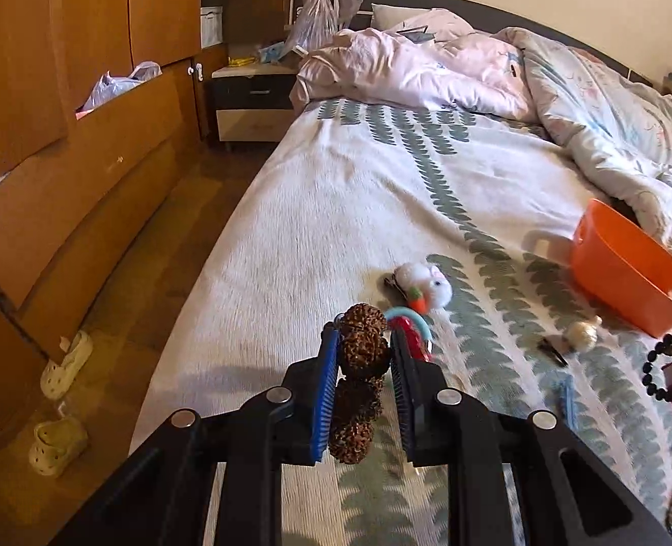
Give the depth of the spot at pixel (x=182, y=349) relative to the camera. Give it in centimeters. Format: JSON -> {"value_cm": 26.5}
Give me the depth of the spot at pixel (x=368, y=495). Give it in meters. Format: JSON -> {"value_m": 0.175}
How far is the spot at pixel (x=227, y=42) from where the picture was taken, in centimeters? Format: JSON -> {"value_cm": 129.8}
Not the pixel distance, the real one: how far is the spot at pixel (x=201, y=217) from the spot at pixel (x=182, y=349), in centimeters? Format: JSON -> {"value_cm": 93.6}
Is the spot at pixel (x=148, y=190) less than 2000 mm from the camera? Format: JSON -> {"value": true}
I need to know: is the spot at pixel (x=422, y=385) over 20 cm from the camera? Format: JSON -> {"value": false}
